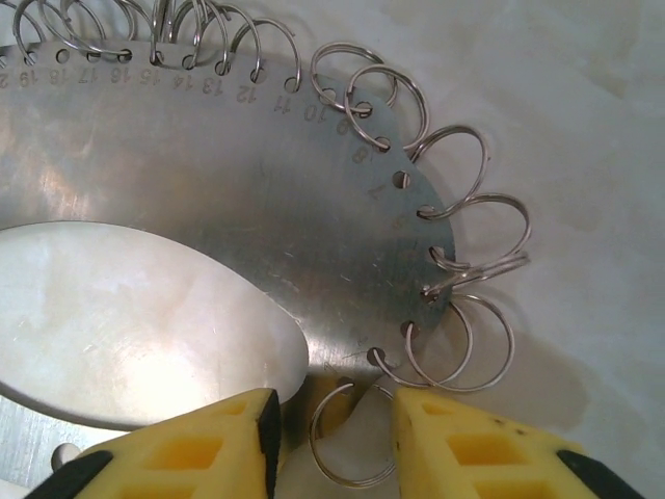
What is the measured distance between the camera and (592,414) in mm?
91

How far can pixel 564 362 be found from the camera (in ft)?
0.306

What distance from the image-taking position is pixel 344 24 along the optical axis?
0.110 m

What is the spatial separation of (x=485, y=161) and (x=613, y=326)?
0.048 m

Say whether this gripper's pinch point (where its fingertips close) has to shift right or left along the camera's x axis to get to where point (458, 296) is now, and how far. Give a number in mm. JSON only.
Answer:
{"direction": "right", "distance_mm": 30}

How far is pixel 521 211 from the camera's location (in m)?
0.099

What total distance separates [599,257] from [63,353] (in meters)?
0.138

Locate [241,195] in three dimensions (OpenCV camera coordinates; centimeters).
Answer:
(-2.4, -1.5, 10.7)

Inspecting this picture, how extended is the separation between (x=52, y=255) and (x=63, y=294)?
0.012 m

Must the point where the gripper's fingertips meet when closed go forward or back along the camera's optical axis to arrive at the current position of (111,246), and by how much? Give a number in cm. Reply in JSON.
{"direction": "forward", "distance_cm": 1.8}

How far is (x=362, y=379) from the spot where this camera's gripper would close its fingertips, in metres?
0.010

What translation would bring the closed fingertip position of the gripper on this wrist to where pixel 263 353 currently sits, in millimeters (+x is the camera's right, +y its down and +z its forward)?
(-18, -10, 9)

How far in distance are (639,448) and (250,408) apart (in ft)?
0.279

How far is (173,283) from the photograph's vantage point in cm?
10.8

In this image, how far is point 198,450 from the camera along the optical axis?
7.1 centimetres

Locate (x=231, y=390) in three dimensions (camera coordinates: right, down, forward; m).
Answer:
(-0.025, 0.034, 0.102)

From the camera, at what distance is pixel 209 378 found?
0.103m

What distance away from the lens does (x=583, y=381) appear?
9.2cm

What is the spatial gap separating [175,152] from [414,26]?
0.072m

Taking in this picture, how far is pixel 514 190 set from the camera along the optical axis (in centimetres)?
9.9

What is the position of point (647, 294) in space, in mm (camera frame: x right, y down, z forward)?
(72, 9, 93)

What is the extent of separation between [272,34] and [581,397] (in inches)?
4.75
